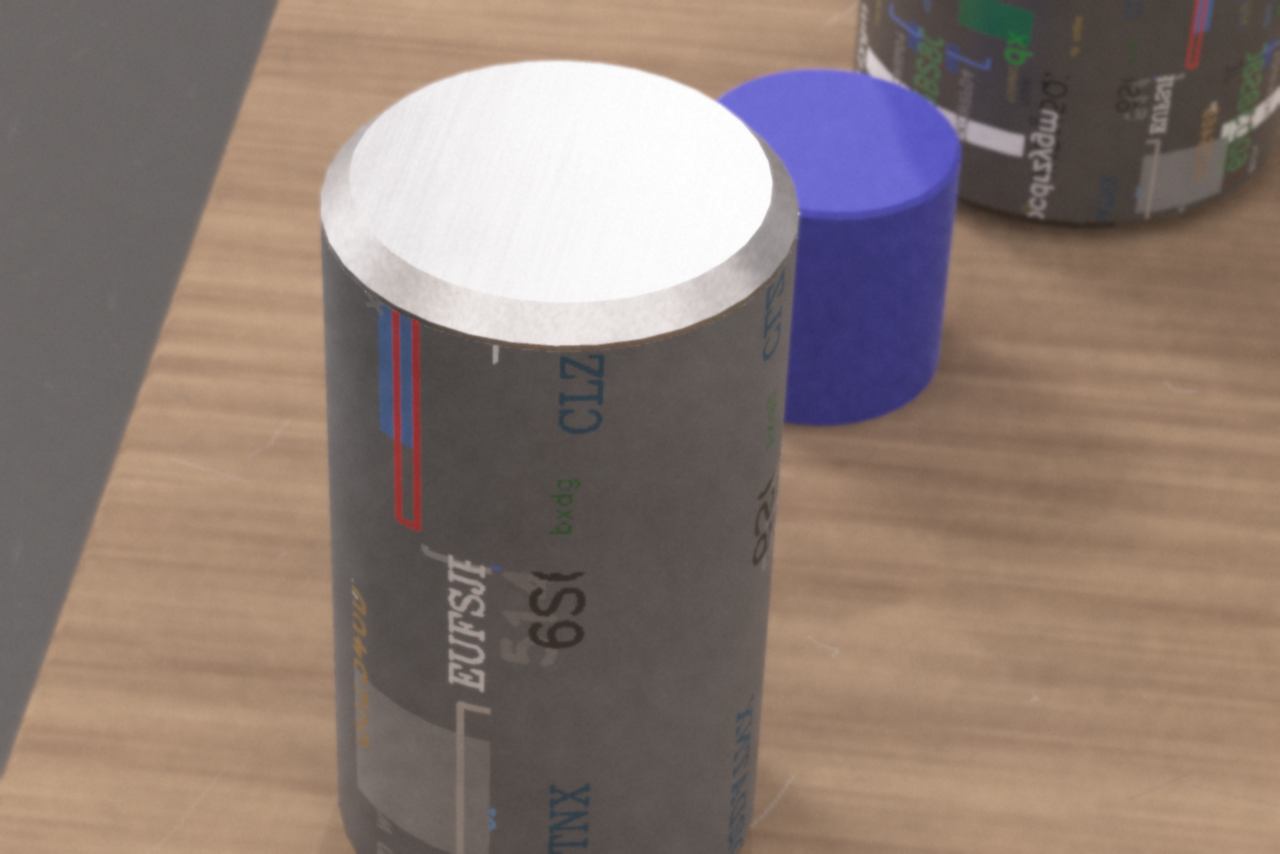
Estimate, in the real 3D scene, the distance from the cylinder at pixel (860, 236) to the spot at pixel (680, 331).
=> roughly 15.2 cm
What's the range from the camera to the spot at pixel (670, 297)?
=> The spot at pixel (670, 297) sits about 44.9 cm away.
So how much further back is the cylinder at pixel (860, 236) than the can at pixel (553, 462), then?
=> 13.8 cm.
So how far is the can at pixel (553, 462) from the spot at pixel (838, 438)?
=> Roughly 17.0 cm in a straight line.
